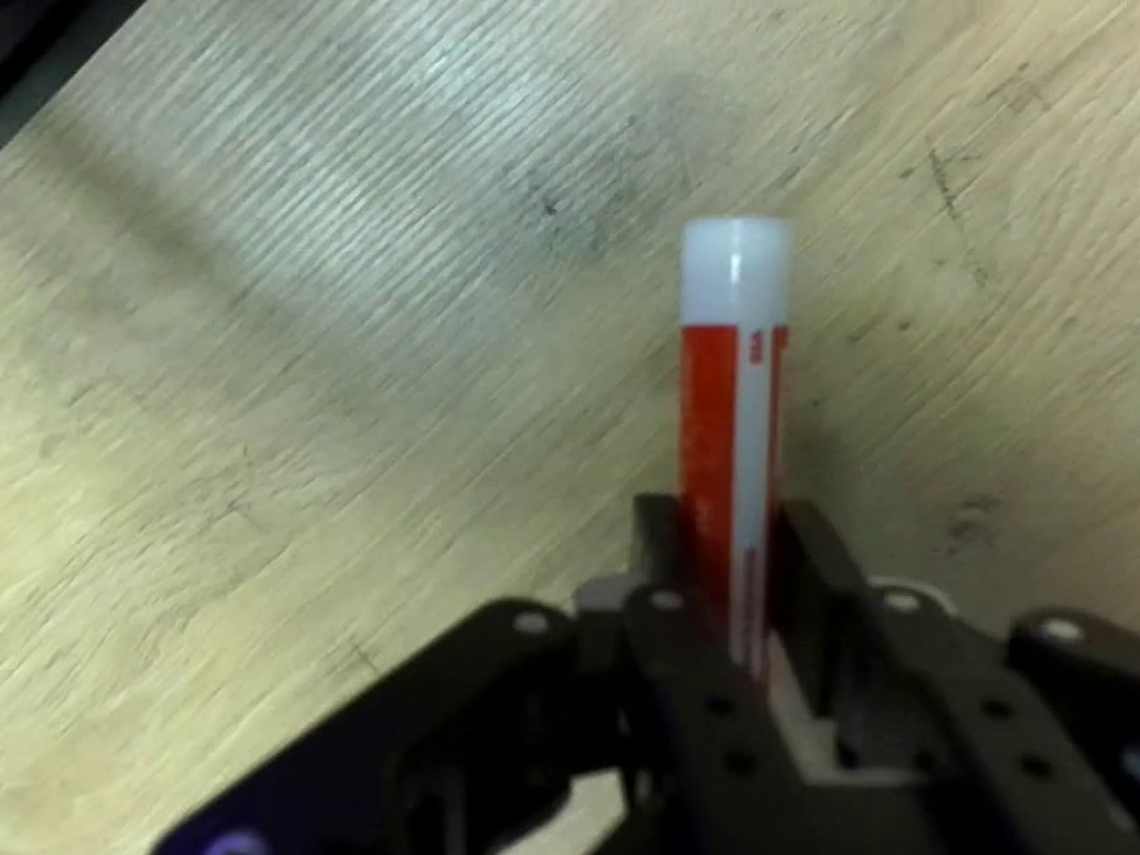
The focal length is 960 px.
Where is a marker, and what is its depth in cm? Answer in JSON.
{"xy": [734, 259], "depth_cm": 15.6}
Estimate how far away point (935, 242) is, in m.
0.29
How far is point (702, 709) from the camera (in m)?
0.10
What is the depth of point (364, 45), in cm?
28.5
